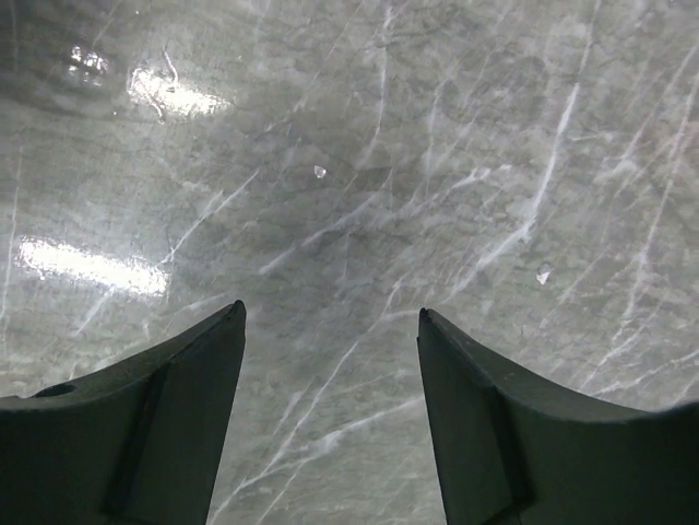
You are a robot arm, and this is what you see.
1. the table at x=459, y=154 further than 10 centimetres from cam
yes
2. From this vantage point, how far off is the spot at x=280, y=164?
~23.2 centimetres
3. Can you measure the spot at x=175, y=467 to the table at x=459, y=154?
~22.6 centimetres
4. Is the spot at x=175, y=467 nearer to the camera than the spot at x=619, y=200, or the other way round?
the spot at x=175, y=467
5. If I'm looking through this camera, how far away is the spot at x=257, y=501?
~29.1 centimetres
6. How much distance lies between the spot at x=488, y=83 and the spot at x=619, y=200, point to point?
~13.6 centimetres
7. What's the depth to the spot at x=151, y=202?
~22.0 centimetres
